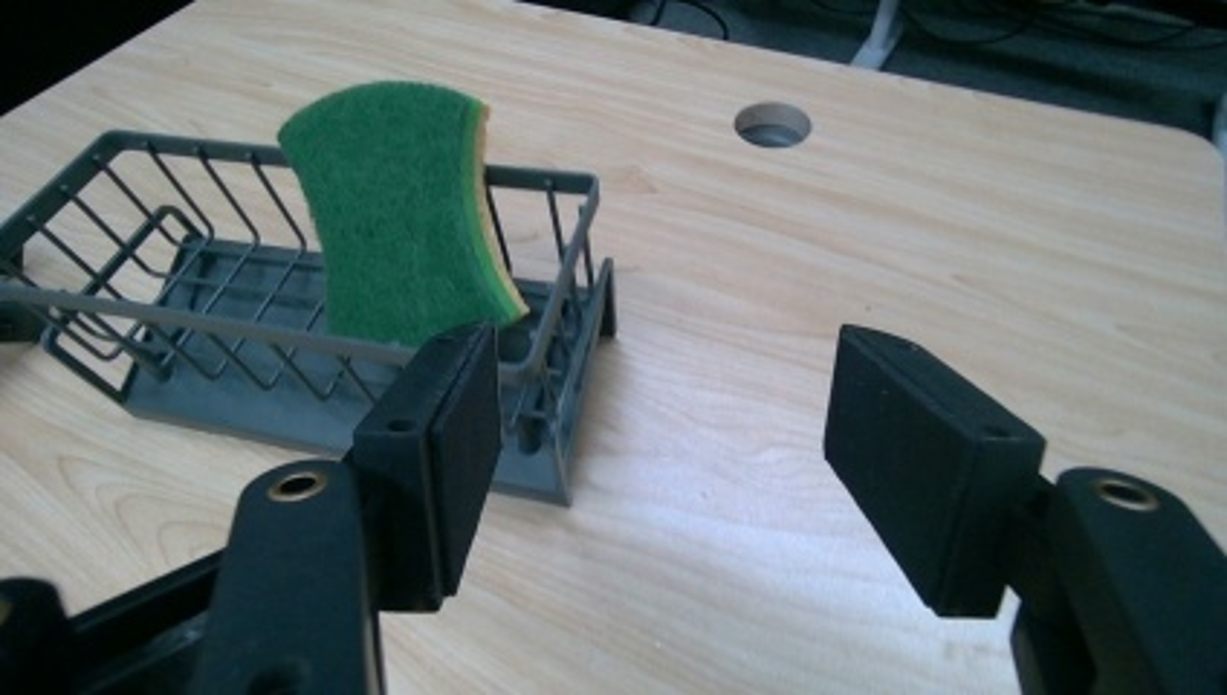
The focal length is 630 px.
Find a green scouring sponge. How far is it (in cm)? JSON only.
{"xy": [386, 143], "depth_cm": 22.4}
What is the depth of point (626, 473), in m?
0.278
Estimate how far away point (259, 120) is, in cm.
45.2
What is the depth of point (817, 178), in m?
0.382
